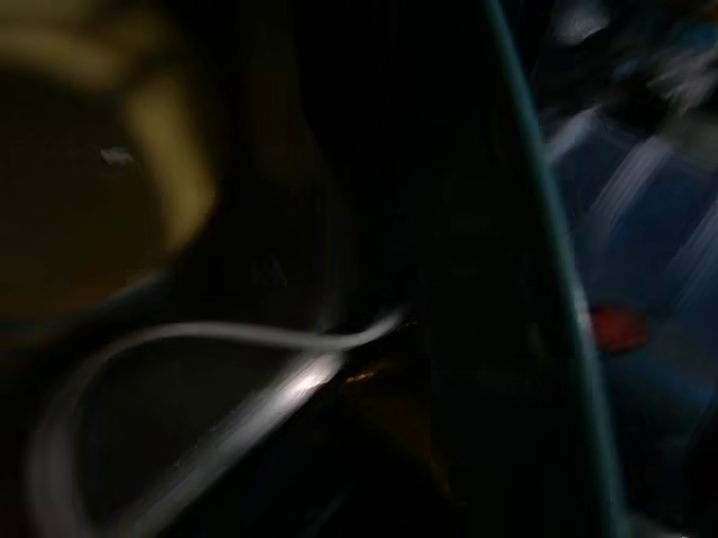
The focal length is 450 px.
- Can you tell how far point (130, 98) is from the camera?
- Its depth is about 28.3cm.
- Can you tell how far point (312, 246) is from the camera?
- Its depth is about 35.8cm.
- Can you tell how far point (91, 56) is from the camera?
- Its depth is about 25.3cm.
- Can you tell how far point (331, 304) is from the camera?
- Its depth is about 39.2cm.
